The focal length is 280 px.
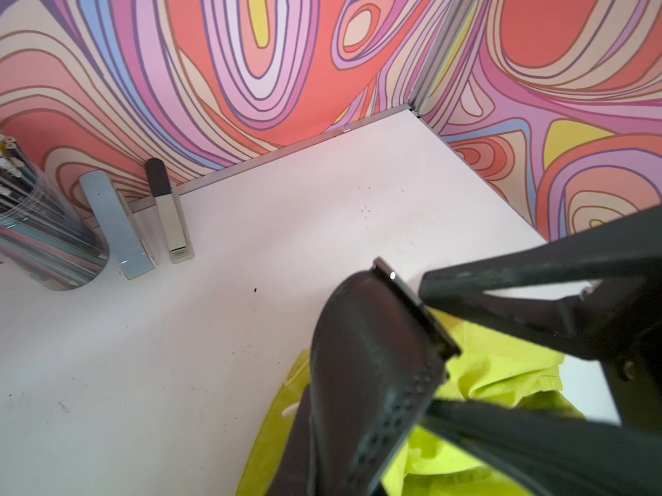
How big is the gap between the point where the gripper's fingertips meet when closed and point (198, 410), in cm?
31.7

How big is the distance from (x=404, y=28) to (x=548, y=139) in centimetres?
36.4

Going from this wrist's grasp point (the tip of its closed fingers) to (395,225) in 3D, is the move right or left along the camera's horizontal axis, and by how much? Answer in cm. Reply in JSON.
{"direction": "right", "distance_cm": 12.8}

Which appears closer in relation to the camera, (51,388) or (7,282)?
(51,388)

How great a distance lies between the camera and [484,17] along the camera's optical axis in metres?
0.580

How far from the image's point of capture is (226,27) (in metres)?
0.373

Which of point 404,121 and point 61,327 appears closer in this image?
point 61,327

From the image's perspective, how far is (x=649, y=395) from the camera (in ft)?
0.315

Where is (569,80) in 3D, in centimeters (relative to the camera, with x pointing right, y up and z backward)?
(43.6, 28.8, -51.9)

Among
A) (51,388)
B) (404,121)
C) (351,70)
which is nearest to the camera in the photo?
(51,388)

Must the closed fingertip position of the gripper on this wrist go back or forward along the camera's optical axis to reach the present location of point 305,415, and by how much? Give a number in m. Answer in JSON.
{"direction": "back", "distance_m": 0.018}

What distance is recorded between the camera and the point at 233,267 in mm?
432

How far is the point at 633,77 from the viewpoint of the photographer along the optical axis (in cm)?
46.0

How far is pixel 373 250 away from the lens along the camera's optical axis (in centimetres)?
50.7

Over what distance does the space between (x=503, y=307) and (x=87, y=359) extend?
0.442m

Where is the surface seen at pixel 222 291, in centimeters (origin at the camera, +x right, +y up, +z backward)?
(-16.3, -6.0, -41.0)

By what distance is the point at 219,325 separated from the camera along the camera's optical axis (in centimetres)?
38.6

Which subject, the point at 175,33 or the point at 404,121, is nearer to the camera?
the point at 175,33

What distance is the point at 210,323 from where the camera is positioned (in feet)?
1.263

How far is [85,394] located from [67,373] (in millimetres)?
36

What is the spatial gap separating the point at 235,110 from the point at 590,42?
612mm

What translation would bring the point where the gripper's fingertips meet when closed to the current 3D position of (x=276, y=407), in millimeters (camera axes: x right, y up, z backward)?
(-65, -137, -250)

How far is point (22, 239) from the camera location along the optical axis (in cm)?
27.1

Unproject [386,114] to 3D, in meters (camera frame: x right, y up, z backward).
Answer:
(0.143, 0.324, -0.720)

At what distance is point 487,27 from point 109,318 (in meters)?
0.839

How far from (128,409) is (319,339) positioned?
14.33 inches

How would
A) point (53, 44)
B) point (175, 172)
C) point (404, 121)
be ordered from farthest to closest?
point (404, 121) > point (175, 172) > point (53, 44)
